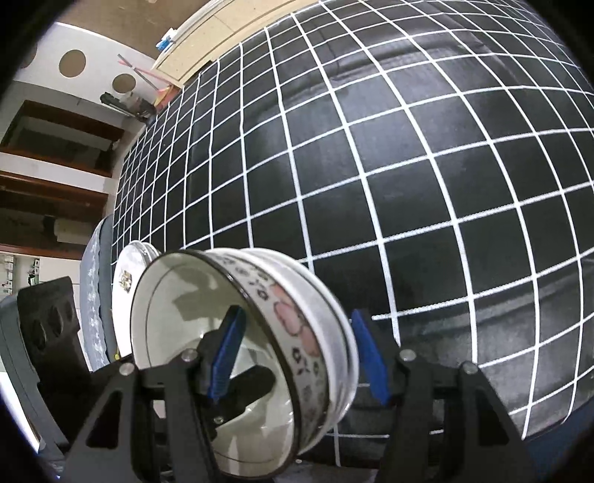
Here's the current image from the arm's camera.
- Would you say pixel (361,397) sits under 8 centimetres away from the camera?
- no
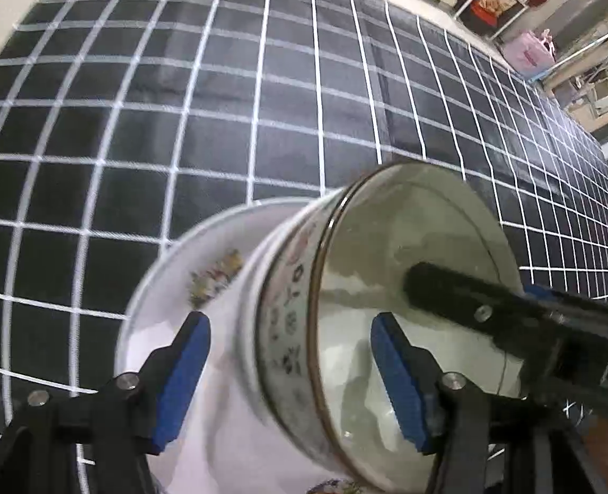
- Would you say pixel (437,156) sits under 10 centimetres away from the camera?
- no
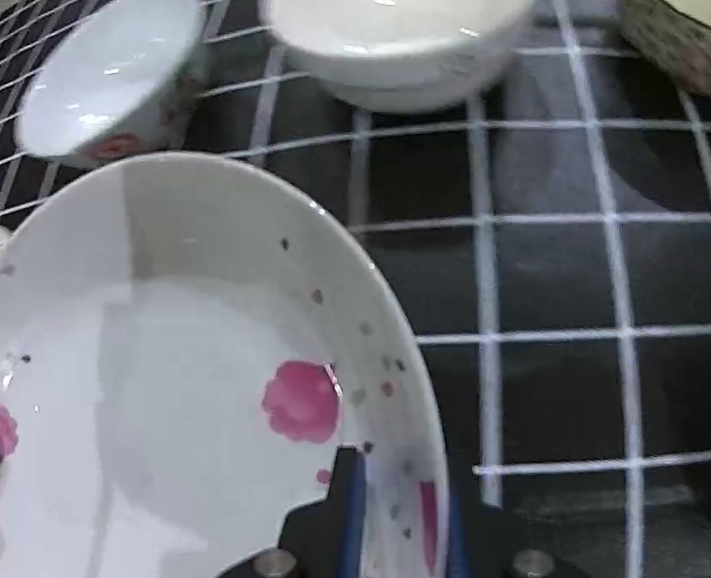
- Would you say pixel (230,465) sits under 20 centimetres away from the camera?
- yes
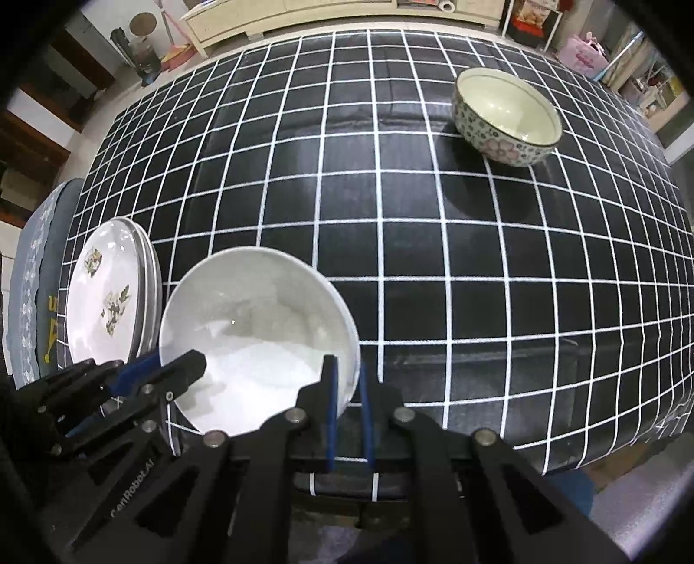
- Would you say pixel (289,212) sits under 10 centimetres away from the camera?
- no
